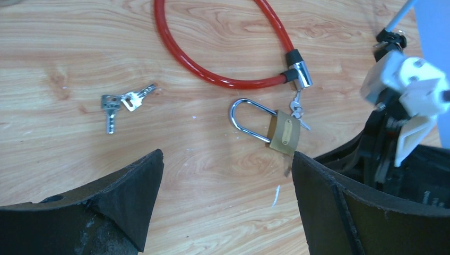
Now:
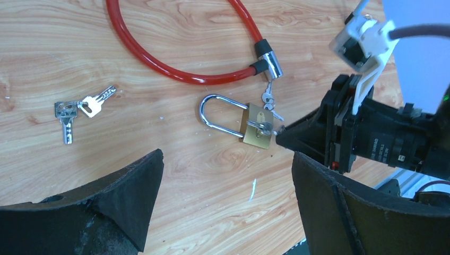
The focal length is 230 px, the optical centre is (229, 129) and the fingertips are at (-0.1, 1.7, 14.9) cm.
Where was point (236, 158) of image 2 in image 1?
[261, 163]
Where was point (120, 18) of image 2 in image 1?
[165, 23]
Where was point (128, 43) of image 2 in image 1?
[170, 45]
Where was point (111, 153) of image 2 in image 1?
[146, 145]
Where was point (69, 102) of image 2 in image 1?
[114, 96]
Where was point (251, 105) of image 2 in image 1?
[279, 112]
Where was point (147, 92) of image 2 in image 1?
[183, 92]
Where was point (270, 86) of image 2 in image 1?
[299, 95]
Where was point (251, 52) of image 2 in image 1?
[282, 61]
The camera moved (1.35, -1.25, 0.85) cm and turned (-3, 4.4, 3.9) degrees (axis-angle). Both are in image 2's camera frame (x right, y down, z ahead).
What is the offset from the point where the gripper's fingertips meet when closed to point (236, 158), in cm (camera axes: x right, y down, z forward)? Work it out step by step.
Same point in image 1: (261, 163)
Lens distortion: small
Corrected for the turn = (261, 163) rotated by (3, -4.4, -3.9) degrees = (245, 149)
Shift in x = 245 − 236 = 9 px, too small to triangulate
Estimated depth ≈ 31.6 cm
Right of the camera = (x − centre x) × depth / focal length = (236 − 229) × 31.6 / 230 = 1.0 cm
Down from the camera = (y − centre y) × depth / focal length = (158 − 129) × 31.6 / 230 = 4.0 cm
From the fingertips = (right, down, depth) − fingertips = (1.0, 4.0, 31.6) − (-0.1, 1.7, 14.9) = (1.1, 2.3, 16.7) cm
Would closing now pinch that exact spot? no
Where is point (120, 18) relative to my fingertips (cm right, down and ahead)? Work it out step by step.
Same point in image 1: (165, 23)
Lens distortion: small
Corrected for the turn = (165, 23) rotated by (3, -4.4, -3.9) degrees = (136, 10)
Shift in x = 136 − 120 = 16 px
Pixels from centre = 136 − 229 = -93 px
Depth = (focal length × move right − pixels from centre × move ahead) / shift = (230 × 1.35 − (-93) × 0.85) / 16 = (310.5 − (-79.05)) / 16 = 389.55 / 16 = 24.3 cm
Right of the camera ≈ -11.6 cm
Down from the camera ≈ -11.9 cm
From the fingertips = (right, down, depth) − fingertips = (-11.6, -11.9, 24.3) − (-0.1, 1.7, 14.9) = (-11.5, -13.6, 9.4) cm
Would closing now pinch that exact spot? no
